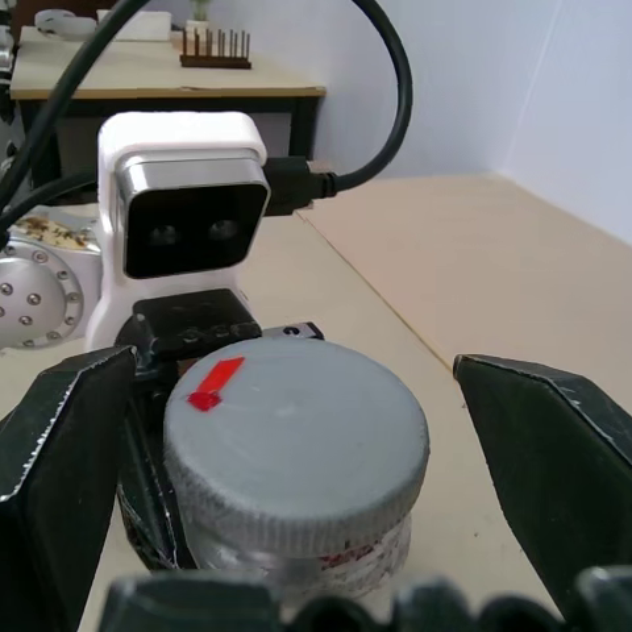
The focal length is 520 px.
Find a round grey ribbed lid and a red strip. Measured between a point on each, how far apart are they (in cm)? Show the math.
Round grey ribbed lid: at (306, 466), depth ≈ 8.5 cm
Red strip: at (206, 398), depth ≈ 9.8 cm
Offset across the image ≈ 2.0 cm
Depth offset = 9.8 - 8.5 = 1.3 cm
Total distance = sqrt(offset across the image^2 + depth offset^2) = sqrt(2.0^2 + 1.3^2) = 2.4 cm
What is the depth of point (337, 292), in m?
0.523
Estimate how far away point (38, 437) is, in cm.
6.4
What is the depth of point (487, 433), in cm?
8.9
